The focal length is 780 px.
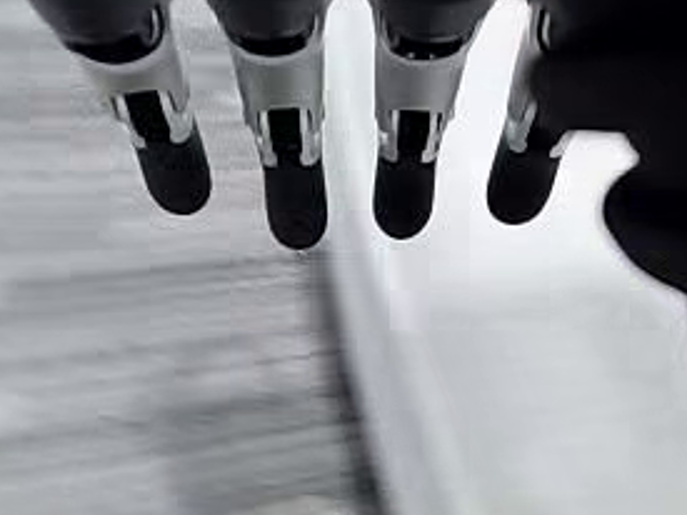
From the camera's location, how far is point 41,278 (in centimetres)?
59.5

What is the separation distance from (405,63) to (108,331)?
48.8 centimetres

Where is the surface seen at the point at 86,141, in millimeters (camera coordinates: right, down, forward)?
(-215, -96, 661)

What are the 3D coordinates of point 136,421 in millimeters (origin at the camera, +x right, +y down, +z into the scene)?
(-152, 120, 560)

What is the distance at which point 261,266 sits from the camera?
2.109ft

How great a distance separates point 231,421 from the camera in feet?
1.889

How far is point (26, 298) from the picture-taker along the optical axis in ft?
1.918

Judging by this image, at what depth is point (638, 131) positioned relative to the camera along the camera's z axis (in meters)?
0.066

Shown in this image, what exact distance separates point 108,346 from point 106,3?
51.9cm

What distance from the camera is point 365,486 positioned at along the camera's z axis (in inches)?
22.67

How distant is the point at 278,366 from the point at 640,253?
54.7 cm

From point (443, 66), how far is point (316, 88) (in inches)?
1.16

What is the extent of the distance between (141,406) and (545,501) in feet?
1.148

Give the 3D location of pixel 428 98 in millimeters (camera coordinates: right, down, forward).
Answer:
(17, -31, 158)

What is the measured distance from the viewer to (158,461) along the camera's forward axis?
1.804 ft

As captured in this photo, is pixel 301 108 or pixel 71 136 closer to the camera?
pixel 301 108

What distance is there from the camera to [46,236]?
612 millimetres

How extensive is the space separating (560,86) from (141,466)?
0.530 m

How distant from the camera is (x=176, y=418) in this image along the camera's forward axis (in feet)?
1.861
